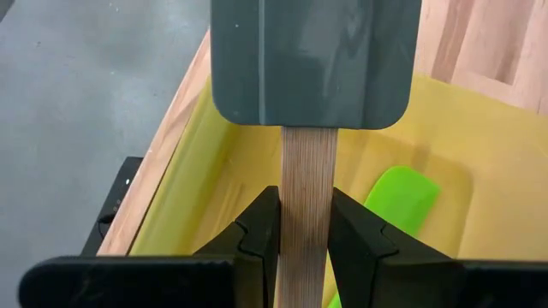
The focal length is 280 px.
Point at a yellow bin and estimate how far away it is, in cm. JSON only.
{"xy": [471, 140], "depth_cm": 19.4}
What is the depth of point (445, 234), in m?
0.183
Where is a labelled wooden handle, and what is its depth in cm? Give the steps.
Position in the image: (309, 152)
Edges: (282, 217), (329, 218)
Size in pixels = √((329 - 282)² + (218 - 217)²) = 47 px
True size ≈ 1.5 cm
Depth = focal length × true size / size in pixels = 280 × 1.5 / 47 = 8.9 cm
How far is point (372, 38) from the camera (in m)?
0.078
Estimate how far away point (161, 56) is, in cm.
114.1
